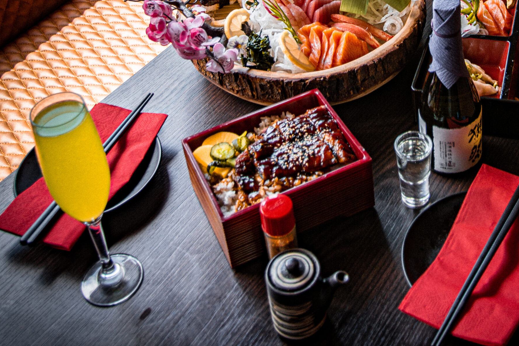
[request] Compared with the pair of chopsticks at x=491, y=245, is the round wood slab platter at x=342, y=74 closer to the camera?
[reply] no
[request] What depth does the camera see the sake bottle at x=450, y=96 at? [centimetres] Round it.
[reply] The depth is 72 centimetres.
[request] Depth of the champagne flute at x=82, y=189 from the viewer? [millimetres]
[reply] It's roughly 637 millimetres from the lens.
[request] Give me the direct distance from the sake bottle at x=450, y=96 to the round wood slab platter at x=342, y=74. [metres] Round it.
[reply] It comes to 0.13 metres.
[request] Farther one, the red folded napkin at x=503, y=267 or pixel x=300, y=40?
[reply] Pixel x=300, y=40 is further away.
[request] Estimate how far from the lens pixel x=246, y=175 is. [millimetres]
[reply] About 697 millimetres.
